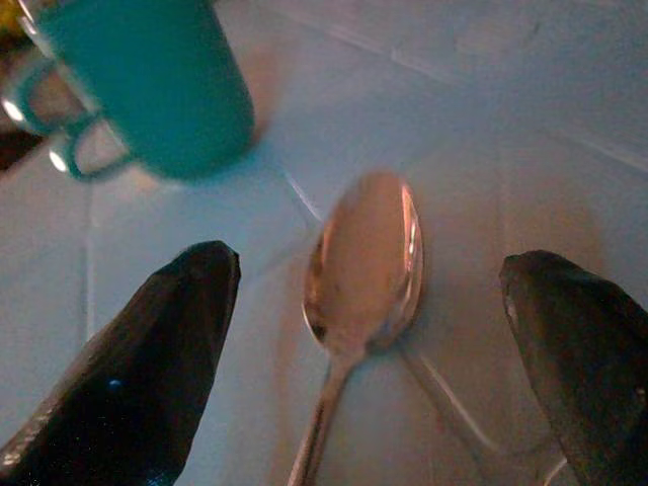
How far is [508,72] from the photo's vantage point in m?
0.19

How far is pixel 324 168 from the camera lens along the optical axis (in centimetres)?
18.4

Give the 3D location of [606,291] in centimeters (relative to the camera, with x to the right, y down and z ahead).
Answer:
(5.2, 1.0, 7.3)

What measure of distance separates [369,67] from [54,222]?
0.20m

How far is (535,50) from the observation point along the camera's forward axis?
0.20 meters

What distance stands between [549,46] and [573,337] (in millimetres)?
183

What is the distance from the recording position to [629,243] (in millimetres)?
117

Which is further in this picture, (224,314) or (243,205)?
(243,205)

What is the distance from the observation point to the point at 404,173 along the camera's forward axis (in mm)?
166

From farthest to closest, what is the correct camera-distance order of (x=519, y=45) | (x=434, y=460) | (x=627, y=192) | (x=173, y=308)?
(x=519, y=45)
(x=627, y=192)
(x=434, y=460)
(x=173, y=308)

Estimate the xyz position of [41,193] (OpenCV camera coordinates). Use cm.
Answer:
(-17.4, -2.5, 25.4)

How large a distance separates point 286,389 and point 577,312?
0.08 metres

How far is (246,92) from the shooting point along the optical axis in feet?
0.70

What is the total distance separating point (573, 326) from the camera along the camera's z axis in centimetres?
7.2

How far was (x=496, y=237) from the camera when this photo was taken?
13.2 centimetres

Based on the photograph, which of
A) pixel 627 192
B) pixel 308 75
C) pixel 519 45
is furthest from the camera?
pixel 308 75

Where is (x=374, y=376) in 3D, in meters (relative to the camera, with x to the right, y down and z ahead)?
(0.015, 0.039, 0.113)

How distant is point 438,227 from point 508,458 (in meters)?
0.07

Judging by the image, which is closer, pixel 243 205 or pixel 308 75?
pixel 243 205

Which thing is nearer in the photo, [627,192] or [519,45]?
[627,192]

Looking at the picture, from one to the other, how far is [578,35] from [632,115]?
0.234 feet

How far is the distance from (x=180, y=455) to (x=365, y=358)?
0.193 feet

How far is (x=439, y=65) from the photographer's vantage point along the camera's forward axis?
217mm
